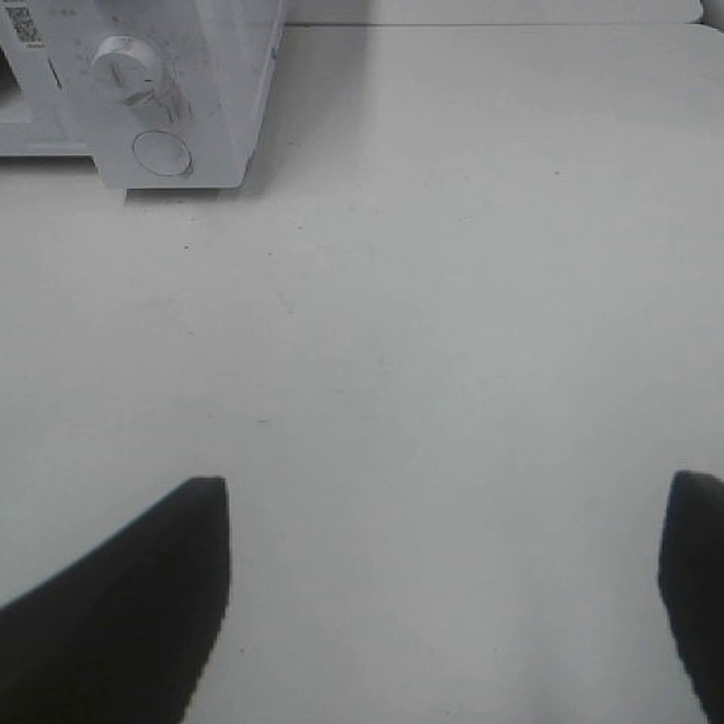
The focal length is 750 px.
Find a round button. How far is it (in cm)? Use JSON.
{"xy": [163, 154], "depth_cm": 48.5}
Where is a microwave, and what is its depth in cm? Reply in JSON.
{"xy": [147, 86], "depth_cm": 43.3}
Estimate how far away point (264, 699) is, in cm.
31.1
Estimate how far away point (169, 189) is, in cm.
52.8
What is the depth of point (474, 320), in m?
0.45
